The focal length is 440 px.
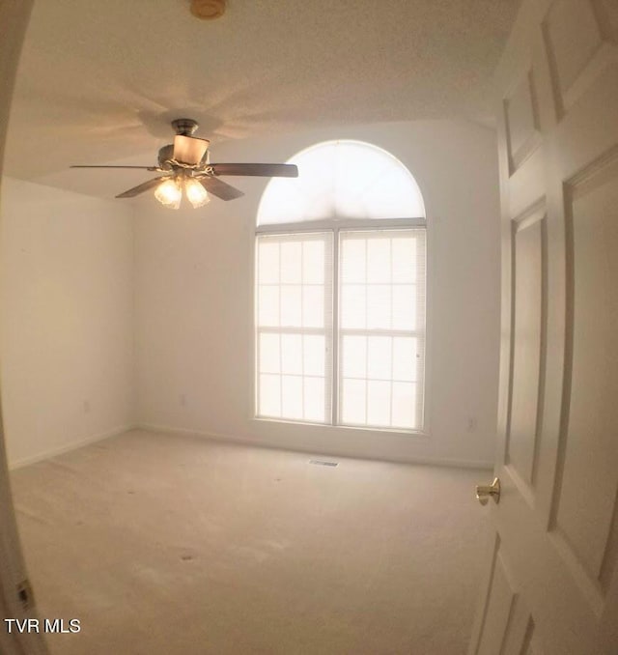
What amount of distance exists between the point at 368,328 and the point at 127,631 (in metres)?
3.20

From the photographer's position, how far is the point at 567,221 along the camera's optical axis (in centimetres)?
78

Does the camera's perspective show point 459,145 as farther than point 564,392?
Yes

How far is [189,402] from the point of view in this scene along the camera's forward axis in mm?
5164

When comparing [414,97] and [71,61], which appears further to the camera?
[414,97]

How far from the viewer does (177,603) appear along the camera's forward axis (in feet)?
7.48

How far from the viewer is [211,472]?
160 inches

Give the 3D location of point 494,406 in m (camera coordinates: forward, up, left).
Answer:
(4.08, -0.73, -1.73)

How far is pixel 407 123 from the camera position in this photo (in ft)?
13.7

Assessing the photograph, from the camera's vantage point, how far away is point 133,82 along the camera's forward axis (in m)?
1.93

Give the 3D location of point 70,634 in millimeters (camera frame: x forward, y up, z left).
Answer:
(2059, -1437, 1116)

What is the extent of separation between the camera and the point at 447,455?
4.24 m

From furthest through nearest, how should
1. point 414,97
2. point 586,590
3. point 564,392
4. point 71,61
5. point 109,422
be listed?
1. point 109,422
2. point 414,97
3. point 71,61
4. point 564,392
5. point 586,590

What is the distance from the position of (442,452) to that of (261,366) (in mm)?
2112

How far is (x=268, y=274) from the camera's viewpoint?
16.0 feet

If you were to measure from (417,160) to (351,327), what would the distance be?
176 cm

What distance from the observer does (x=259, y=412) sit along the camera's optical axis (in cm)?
495

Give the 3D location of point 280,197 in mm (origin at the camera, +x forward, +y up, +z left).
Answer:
(4801, 1420, 311)

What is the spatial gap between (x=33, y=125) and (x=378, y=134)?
301 cm

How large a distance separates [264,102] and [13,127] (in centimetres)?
147

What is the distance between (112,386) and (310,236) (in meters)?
2.91

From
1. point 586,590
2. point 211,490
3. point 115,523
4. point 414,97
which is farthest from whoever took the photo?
point 211,490

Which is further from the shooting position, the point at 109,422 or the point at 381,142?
the point at 109,422
